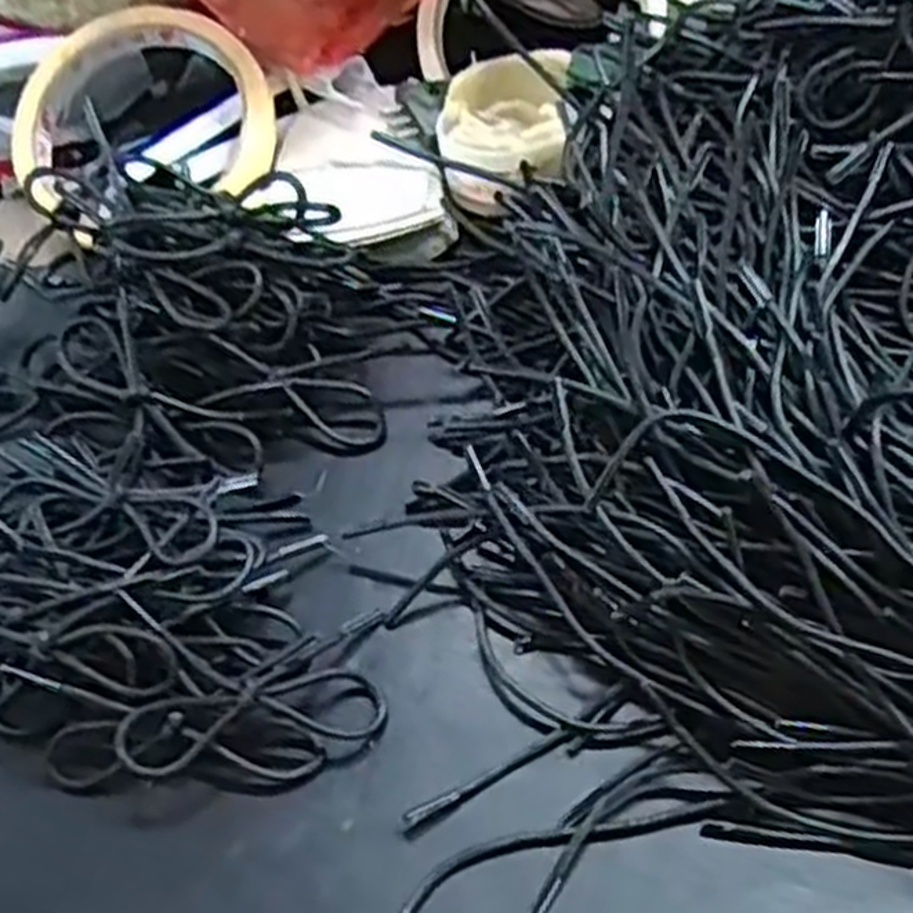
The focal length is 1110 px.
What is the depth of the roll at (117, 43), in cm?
39.3
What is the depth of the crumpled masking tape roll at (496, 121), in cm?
38.2
